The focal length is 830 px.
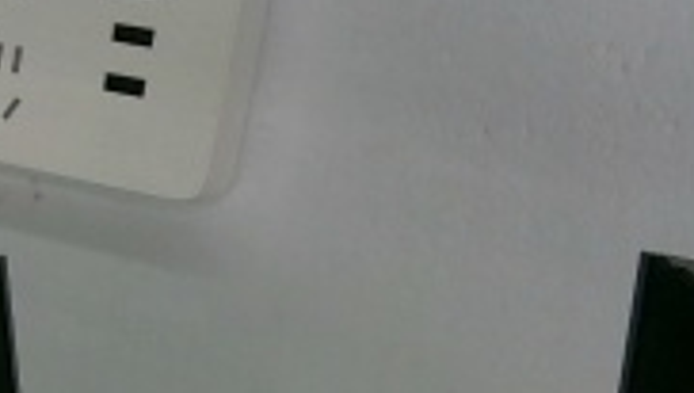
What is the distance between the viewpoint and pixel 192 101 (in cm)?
22.7

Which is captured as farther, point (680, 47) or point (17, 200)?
point (17, 200)

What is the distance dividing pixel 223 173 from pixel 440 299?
0.075 metres

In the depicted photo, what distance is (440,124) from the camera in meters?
0.250

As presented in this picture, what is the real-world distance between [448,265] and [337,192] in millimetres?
39

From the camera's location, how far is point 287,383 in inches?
10.11

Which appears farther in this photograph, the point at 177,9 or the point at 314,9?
the point at 314,9

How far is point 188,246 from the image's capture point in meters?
0.259

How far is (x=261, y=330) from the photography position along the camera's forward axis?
257 millimetres

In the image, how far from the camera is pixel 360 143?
252mm

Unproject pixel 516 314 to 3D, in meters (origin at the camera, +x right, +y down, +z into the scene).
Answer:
(0.048, 0.035, 0.249)

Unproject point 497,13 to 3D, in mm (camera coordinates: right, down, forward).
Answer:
(41, -51, 247)

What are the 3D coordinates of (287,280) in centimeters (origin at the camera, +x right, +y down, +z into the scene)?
(-1.9, 2.6, 25.6)

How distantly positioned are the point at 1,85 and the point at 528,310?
0.167 metres

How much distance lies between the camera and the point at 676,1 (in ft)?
0.795

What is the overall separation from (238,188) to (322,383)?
66mm

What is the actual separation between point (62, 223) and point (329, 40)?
0.104m

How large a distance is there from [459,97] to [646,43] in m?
0.051

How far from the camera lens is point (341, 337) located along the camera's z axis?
0.255 m

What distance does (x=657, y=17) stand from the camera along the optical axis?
243 mm
